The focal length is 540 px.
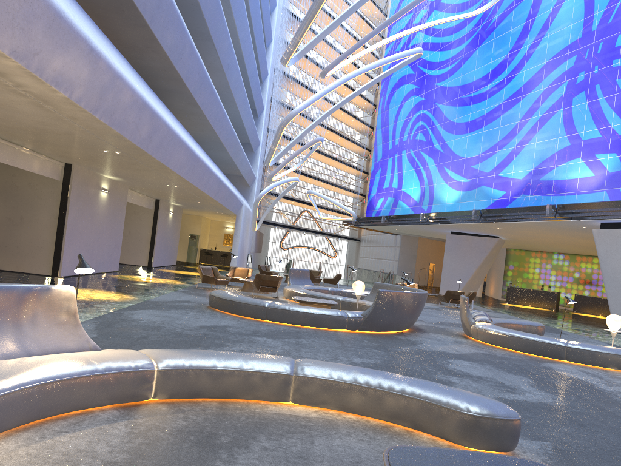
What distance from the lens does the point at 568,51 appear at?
79.0 feet

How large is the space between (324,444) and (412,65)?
3725 centimetres

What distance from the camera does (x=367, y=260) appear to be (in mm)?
57393

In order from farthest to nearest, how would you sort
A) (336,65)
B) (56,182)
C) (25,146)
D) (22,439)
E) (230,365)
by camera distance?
(336,65) → (56,182) → (25,146) → (230,365) → (22,439)

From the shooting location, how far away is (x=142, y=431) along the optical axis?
4265 mm

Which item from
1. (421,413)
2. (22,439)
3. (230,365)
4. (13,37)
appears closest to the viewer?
(22,439)

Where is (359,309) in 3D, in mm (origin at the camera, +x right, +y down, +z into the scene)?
(1403, 1657, 15260)

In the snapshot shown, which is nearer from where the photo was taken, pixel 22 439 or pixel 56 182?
pixel 22 439

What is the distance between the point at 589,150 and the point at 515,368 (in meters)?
16.4

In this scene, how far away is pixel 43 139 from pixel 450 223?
73.9 ft

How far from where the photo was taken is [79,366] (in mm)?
4500

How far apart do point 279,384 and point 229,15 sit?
73.5 feet

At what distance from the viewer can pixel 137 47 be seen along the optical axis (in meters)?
15.0

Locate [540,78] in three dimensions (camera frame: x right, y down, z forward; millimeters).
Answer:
(10947, -8215, 25567)

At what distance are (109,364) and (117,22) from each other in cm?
1134

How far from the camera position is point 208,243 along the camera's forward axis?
43.8 meters

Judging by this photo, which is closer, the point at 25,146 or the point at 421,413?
the point at 421,413

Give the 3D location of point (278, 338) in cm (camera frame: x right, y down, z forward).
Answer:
(-57, 156, 958)

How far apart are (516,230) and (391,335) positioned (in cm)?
1963

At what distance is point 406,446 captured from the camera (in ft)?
11.4

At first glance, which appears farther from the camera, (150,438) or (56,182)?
(56,182)

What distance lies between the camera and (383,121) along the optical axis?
41.4m

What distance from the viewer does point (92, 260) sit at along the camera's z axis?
1862 centimetres
